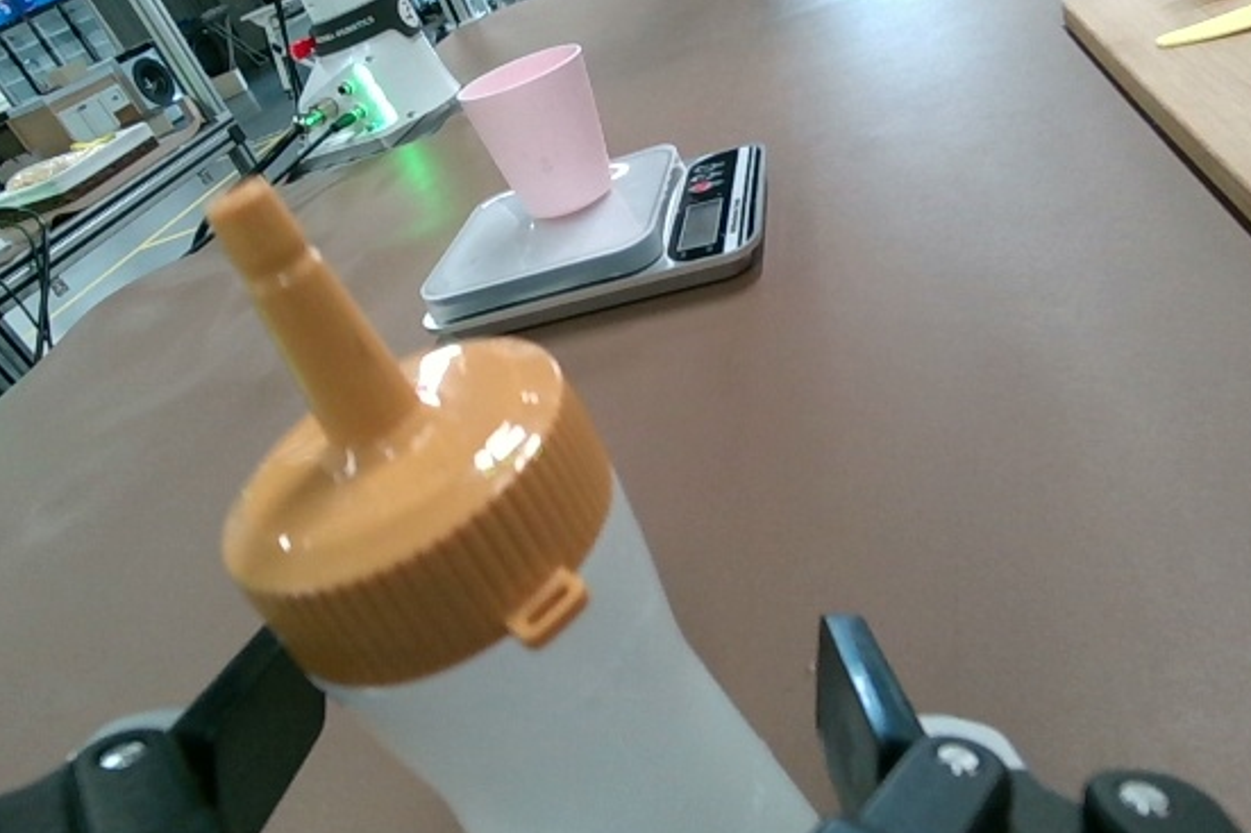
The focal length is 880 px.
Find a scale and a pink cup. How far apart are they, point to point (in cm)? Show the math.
Scale: pixel (679, 225), depth ≈ 49.4 cm
Pink cup: pixel (532, 107), depth ≈ 47.8 cm
Gap in the image plane ≈ 10.2 cm
Depth gap = 49.4 − 47.8 = 1.6 cm
Distance = √(gap in the image plane² + depth gap²) = √(10.2² + 1.6²) = 10.3 cm
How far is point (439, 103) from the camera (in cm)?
108.6
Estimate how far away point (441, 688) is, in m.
0.11
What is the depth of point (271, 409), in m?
0.54
